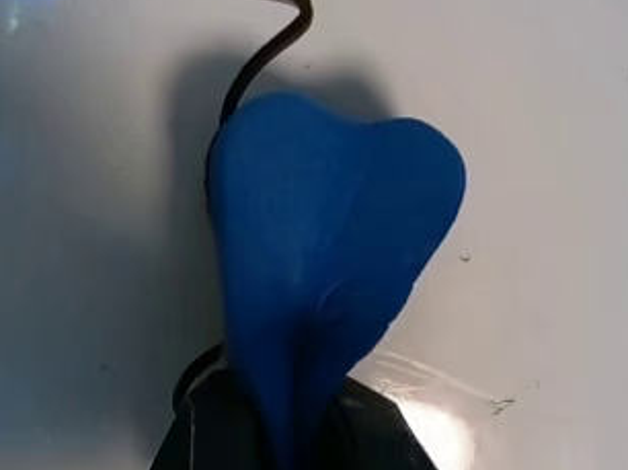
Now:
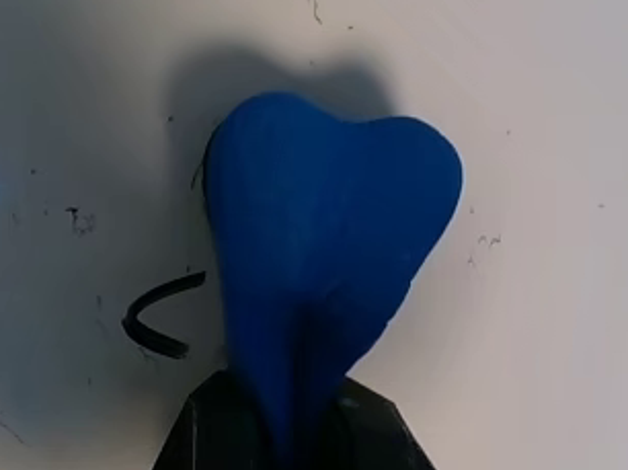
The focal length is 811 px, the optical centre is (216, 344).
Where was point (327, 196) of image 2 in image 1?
moved
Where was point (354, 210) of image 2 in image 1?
moved
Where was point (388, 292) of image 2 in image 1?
on the gripper
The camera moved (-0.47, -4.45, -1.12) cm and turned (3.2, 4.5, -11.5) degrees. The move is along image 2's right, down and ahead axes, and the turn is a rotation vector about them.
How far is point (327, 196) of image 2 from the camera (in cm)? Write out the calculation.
Match in image 1: it moved, so can't triangulate
Depth by eye ≈ 10.5 cm
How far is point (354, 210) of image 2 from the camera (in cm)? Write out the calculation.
Match in image 1: it moved, so can't triangulate
Depth by eye ≈ 10.7 cm
